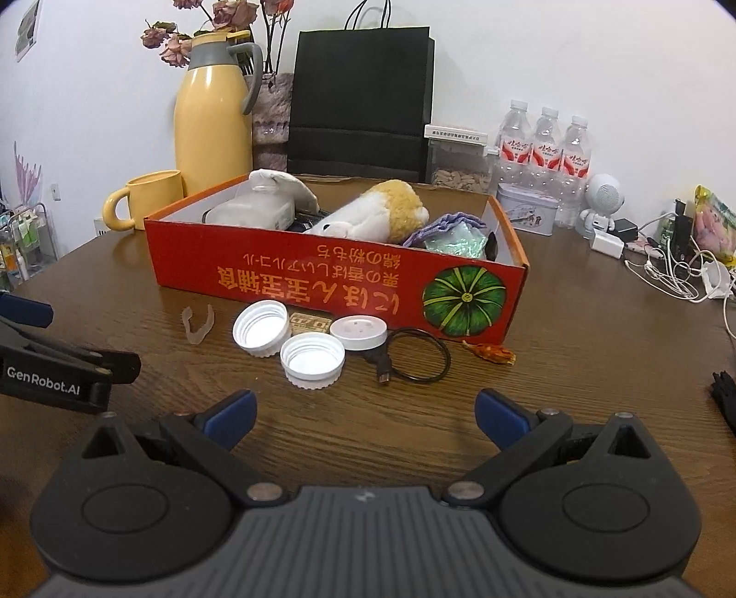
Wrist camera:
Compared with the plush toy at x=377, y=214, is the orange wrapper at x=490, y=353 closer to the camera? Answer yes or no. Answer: yes
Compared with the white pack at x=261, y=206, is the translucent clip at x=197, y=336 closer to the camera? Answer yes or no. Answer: yes
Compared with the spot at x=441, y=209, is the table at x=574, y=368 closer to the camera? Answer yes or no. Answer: yes
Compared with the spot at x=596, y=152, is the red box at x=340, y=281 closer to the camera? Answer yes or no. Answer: yes
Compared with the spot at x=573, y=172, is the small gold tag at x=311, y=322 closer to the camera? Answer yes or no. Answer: yes
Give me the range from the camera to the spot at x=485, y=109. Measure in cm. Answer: 56.1 cm
